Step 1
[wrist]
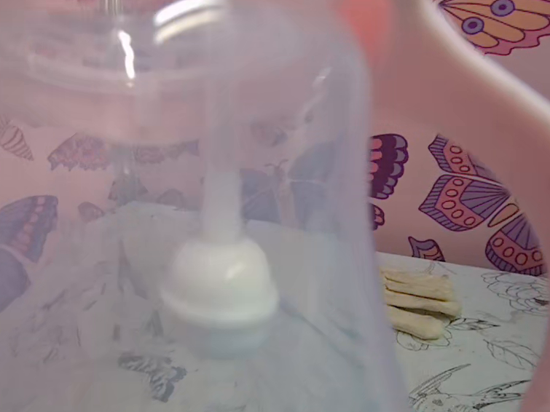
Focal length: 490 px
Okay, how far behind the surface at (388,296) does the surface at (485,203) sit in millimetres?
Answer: 109 mm
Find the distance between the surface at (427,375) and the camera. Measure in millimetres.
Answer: 520 mm
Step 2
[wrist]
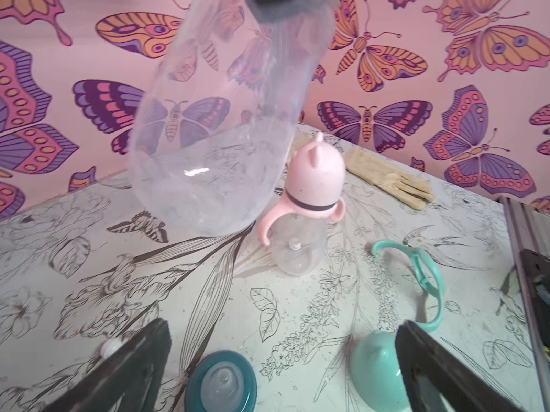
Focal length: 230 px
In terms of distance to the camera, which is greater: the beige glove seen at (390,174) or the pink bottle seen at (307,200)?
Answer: The beige glove
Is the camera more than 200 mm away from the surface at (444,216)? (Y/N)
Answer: Y
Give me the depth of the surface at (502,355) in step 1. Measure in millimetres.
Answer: 556 mm
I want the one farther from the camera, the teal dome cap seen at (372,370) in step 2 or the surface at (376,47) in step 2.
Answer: The surface at (376,47) in step 2
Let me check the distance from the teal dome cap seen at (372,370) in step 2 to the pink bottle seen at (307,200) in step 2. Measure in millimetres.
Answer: 174 mm
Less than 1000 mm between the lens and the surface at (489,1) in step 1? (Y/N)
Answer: Y
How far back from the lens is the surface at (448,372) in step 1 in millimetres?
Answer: 525 mm
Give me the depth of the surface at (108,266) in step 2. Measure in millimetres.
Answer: 323 mm
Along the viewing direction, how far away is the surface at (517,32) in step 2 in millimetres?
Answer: 442 mm
